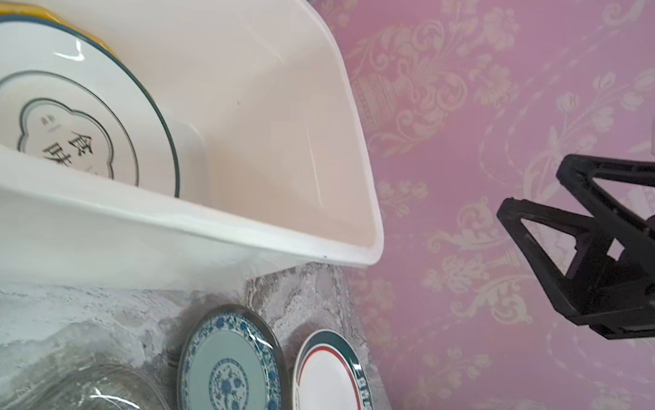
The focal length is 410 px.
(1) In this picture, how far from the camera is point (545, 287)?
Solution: 0.293 m
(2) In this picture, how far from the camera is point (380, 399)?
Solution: 0.630 m
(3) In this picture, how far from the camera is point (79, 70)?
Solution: 0.318 m
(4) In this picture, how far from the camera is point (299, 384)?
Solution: 0.467 m
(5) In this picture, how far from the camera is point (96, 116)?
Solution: 0.319 m
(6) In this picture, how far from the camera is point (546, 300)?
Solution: 0.611 m
